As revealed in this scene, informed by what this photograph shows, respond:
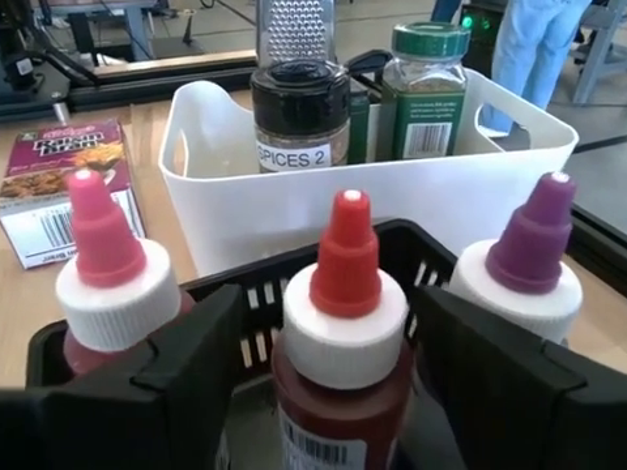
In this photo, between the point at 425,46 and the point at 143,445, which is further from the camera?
the point at 425,46

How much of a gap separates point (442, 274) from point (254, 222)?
0.278 feet

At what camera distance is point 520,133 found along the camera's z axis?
0.854 ft

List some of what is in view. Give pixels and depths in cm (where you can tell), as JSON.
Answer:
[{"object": "white bin", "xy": [506, 156], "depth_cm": 18.7}, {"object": "red-capped bottle", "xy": [344, 282], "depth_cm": 8.3}, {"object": "black-lidded jar", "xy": [299, 111], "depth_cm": 17.8}, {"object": "reddish box", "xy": [62, 183]}, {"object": "green-lidded jar", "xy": [427, 78], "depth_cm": 25.5}]

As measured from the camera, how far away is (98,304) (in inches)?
3.57

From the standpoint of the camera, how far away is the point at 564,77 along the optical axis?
10.772ft

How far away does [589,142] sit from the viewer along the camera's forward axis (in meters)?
2.377

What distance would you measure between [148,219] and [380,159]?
0.543 ft

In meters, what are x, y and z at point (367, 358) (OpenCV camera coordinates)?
(0.011, 0.025, 0.085)

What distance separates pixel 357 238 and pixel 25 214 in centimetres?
22.4

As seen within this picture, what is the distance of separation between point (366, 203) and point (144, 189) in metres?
0.282

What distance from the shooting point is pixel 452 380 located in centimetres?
8.9

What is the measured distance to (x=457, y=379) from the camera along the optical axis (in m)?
0.088

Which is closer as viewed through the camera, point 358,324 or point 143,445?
point 143,445

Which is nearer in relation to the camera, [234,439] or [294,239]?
[234,439]

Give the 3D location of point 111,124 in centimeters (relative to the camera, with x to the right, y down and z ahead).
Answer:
(-15.8, -8.6, 32.3)

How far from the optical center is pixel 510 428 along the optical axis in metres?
0.071

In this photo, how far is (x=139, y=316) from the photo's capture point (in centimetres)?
9.4
